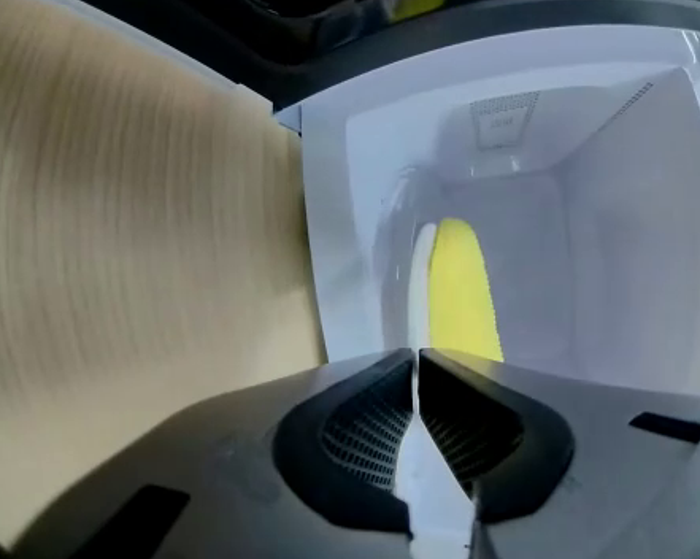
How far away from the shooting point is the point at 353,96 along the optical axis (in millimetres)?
87

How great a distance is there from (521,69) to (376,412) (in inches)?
5.73

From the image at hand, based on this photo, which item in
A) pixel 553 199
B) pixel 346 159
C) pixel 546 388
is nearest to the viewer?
pixel 546 388

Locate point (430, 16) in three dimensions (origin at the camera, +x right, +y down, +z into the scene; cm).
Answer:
(2.1, -8.5, 4.6)

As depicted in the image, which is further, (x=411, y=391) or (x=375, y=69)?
(x=411, y=391)

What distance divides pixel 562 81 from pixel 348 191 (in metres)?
0.111

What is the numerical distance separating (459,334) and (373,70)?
127mm

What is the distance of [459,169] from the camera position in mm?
227

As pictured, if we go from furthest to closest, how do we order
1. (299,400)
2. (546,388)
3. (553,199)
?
(553,199) → (299,400) → (546,388)

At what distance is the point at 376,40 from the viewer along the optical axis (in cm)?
5.9

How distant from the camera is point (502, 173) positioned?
22.5cm

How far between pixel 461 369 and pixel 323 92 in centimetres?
12.7

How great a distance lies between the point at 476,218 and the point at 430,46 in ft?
0.794

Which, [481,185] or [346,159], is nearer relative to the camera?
[346,159]

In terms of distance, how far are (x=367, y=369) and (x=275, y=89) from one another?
0.123 m

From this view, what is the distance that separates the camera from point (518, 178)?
0.220 m

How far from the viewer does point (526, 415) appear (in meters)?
0.049

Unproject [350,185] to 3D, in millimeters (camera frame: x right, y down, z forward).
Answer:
(-1, -44, 107)

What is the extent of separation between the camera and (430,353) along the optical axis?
97mm

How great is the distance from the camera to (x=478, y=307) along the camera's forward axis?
0.112 metres

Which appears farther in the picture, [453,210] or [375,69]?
[453,210]

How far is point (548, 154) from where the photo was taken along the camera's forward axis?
0.556 feet

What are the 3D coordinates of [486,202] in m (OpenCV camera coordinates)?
(0.166, -0.092, 0.250)
